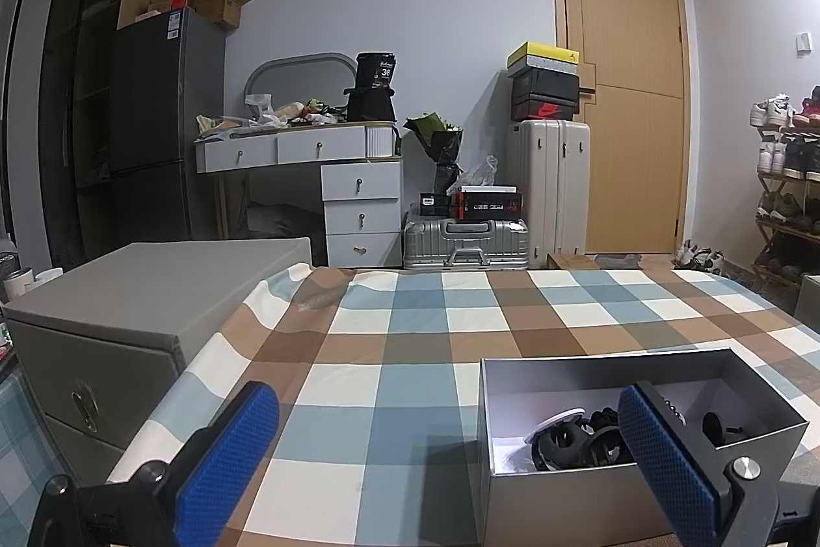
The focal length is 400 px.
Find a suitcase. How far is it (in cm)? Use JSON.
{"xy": [434, 243], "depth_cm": 148.3}
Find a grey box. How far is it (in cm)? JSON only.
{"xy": [528, 510], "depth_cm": 14.8}
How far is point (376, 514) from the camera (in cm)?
18.8
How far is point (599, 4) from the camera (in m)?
1.835
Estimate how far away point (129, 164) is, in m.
1.457
